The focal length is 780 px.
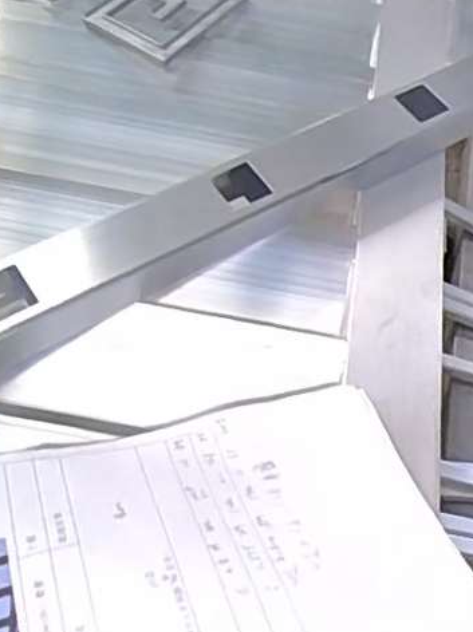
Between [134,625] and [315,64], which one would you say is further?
[315,64]

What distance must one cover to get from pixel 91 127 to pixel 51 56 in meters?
0.086

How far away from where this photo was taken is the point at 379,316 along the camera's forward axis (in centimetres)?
41.9

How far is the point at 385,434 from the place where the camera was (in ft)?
1.221

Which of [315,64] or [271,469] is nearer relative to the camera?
[271,469]

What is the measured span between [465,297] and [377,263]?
85.3 centimetres

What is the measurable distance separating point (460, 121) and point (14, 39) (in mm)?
314

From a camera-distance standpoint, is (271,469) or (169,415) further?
(169,415)

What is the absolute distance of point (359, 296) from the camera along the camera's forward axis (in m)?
0.425

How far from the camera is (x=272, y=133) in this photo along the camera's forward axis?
0.491 m

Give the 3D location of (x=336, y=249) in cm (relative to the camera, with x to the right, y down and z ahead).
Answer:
(5.8, -3.9, 44.8)

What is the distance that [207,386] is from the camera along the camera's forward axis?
406 mm

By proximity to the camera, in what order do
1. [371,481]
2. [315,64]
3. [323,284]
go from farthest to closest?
[315,64] > [323,284] > [371,481]

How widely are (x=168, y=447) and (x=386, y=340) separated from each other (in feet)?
0.424

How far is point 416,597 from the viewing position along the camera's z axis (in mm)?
305

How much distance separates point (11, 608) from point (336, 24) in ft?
1.481

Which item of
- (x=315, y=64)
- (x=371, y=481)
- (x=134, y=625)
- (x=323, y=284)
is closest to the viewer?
(x=134, y=625)

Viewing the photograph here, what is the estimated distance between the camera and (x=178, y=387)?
406mm

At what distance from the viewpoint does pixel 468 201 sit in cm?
138.2

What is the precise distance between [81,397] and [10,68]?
0.264m

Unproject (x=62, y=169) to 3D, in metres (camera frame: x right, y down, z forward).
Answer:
(-0.108, -0.092, 0.488)

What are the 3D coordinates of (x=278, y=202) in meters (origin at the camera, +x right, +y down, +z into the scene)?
(0.023, -0.062, 0.421)

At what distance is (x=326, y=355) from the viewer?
408 mm
